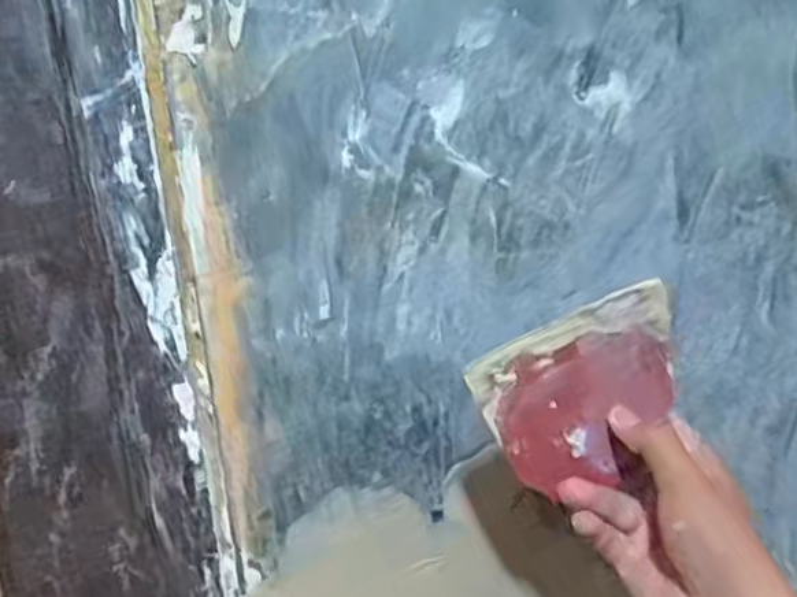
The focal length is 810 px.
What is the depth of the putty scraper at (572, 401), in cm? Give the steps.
Edges: (470, 394), (671, 300)
True size: about 11.9 cm
Apparent size = sqrt((671 - 470)^2 + (394 - 300)^2) = 222 px
Distance from the camera = focal length * true size / apparent size = 810 * 11.9 / 222 = 43.4 cm
